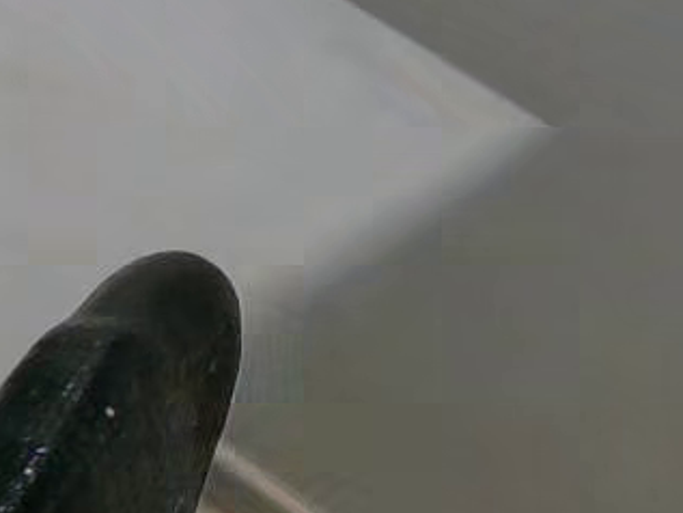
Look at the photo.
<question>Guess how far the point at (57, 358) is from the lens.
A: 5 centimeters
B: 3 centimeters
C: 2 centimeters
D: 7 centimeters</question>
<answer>D: 7 centimeters</answer>
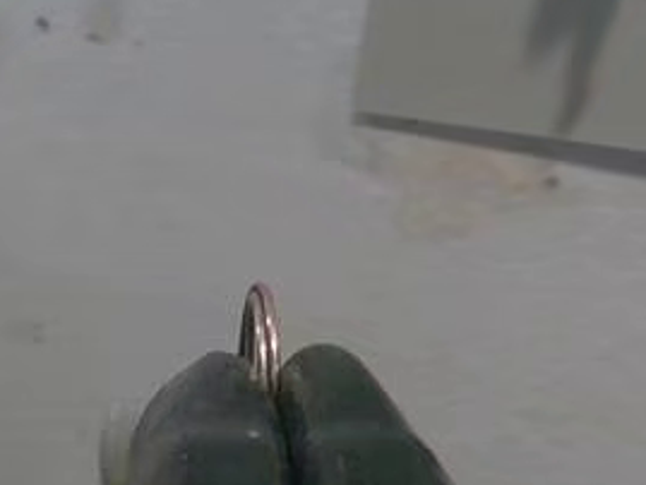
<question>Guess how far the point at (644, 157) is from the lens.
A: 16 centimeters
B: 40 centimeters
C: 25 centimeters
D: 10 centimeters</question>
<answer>B: 40 centimeters</answer>
